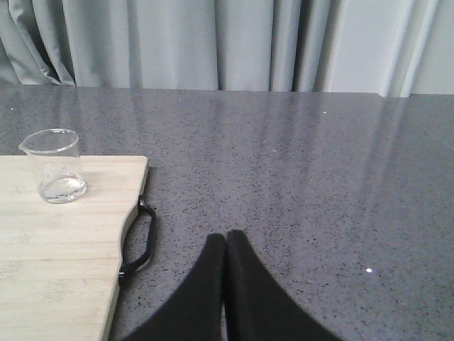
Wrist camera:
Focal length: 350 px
Operator: From the black handle, which vertical direction in the image leads to the cup? Say up or down.
Robot: up
Operator: In relation to the cup, is the black handle right or left in the image?
Robot: right
